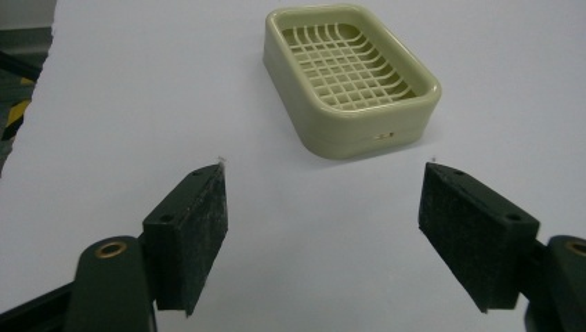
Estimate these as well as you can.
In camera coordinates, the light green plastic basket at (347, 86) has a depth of 19.7cm.
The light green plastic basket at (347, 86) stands 3.4cm high.
